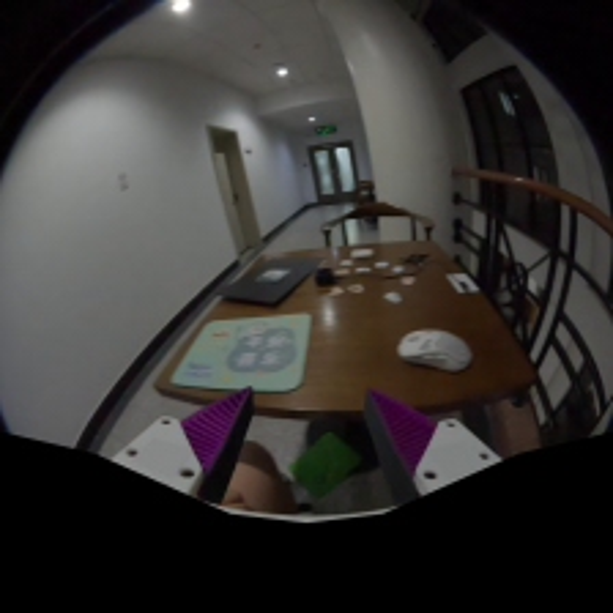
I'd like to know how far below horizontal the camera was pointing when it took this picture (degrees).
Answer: 31°
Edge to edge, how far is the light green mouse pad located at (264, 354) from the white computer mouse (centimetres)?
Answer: 15.3 centimeters
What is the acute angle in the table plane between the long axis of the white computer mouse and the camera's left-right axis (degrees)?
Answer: 33°
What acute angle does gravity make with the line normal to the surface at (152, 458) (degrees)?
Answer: 29°
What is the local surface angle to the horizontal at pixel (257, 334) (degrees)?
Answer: 2°
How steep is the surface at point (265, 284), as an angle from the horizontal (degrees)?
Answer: 0°
